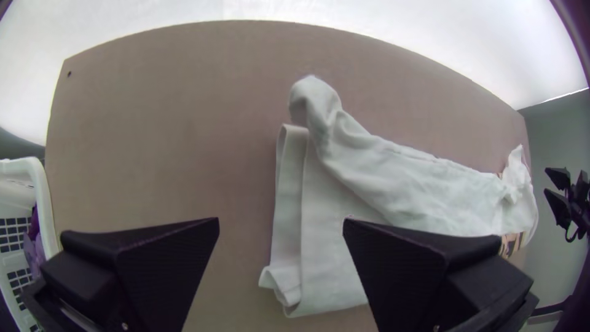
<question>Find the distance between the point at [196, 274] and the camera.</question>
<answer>It's roughly 3.2 inches from the lens.</answer>
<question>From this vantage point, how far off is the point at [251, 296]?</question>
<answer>It's roughly 5.8 inches from the lens.</answer>
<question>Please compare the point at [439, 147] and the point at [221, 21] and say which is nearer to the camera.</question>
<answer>The point at [221, 21], I think.</answer>
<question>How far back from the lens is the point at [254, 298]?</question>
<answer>Its depth is about 5.8 inches.</answer>
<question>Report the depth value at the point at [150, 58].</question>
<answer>Roughly 5.7 inches.</answer>
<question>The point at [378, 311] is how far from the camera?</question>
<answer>2.5 inches, roughly.</answer>
